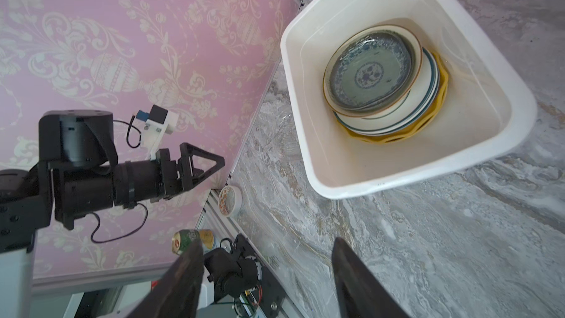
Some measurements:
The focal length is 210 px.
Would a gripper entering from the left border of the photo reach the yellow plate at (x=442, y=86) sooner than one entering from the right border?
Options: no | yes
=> no
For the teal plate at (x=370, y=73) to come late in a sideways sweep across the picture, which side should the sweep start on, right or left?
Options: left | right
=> left
